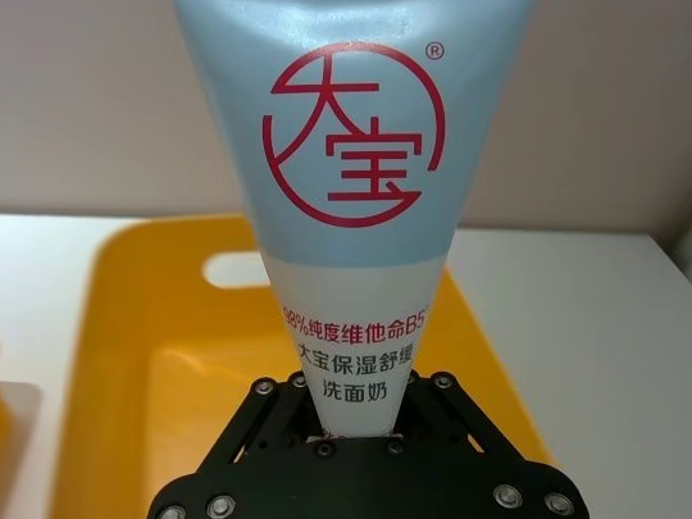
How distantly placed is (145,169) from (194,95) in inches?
3.47

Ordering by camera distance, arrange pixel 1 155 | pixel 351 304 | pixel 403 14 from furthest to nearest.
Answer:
pixel 1 155 → pixel 351 304 → pixel 403 14

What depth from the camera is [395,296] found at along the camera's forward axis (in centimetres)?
10.2

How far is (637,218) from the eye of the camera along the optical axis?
571mm

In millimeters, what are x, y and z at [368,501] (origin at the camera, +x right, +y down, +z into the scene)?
(5, 50, 104)

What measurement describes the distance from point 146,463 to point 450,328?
0.21m

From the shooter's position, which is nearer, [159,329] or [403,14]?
[403,14]

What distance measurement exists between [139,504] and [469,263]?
354mm

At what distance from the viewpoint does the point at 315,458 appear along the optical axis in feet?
0.38

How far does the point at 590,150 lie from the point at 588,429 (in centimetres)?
26.3

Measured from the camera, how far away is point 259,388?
14.7cm

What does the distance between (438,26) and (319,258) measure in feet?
0.15

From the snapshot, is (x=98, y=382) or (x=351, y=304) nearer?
(x=351, y=304)

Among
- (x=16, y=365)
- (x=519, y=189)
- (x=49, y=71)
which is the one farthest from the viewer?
(x=519, y=189)

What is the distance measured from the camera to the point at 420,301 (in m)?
0.11

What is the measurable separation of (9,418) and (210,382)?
127mm

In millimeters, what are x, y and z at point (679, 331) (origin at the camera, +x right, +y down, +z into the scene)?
(321, 69, 491)

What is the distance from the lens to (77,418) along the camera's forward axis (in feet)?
0.70

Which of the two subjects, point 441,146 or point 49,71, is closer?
point 441,146

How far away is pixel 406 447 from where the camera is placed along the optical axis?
4.65 inches

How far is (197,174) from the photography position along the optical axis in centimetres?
46.1

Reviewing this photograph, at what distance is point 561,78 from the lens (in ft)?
1.42

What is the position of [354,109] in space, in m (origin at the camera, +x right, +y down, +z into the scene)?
(0.001, -0.024, 0.081)
